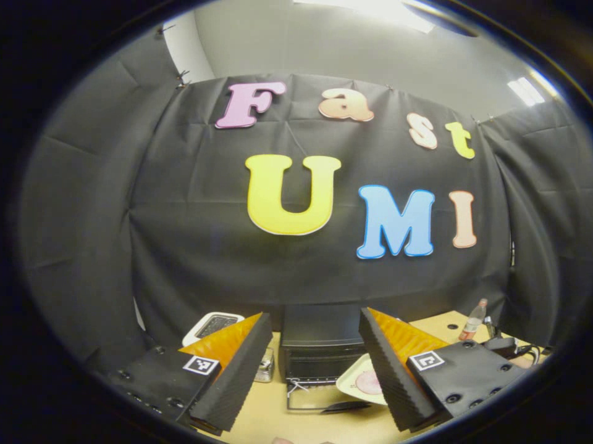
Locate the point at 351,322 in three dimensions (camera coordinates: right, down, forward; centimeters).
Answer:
(14.2, 30.3, 44.5)

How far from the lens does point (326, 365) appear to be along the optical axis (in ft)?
1.411

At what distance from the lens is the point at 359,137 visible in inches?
28.76

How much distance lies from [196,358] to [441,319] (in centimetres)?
99.9

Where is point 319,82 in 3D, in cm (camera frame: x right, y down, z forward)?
(9.7, -80.1, 75.4)

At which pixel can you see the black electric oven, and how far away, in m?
[318,345], 0.343 m

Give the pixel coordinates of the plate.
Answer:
(364, 382)

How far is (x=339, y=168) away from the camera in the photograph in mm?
719

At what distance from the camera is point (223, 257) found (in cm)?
67.0

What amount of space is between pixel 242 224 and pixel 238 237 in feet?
0.170

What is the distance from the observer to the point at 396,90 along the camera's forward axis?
0.758m

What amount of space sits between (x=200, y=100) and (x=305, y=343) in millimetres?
1167

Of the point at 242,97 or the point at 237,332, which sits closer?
the point at 237,332

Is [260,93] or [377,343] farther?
[260,93]

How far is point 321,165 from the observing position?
0.707 meters

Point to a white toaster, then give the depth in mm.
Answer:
[214,324], 455 mm

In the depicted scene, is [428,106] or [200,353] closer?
[200,353]

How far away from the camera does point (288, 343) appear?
35.0 centimetres

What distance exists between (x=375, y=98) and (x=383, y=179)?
512 mm

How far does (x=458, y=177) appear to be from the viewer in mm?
728
